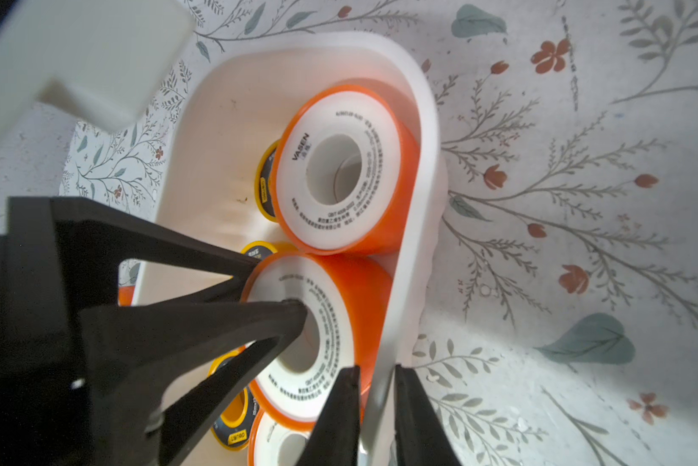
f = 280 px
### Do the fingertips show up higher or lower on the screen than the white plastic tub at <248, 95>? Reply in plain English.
In the photo, the fingertips appear lower than the white plastic tub at <248, 95>.

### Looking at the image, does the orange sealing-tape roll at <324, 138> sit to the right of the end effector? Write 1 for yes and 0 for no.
0

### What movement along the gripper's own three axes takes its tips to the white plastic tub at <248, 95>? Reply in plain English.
7.7 centimetres left, 7.6 centimetres up and 11.9 centimetres forward to reach the white plastic tub.

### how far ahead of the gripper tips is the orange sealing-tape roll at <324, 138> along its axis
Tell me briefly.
7.4 centimetres.

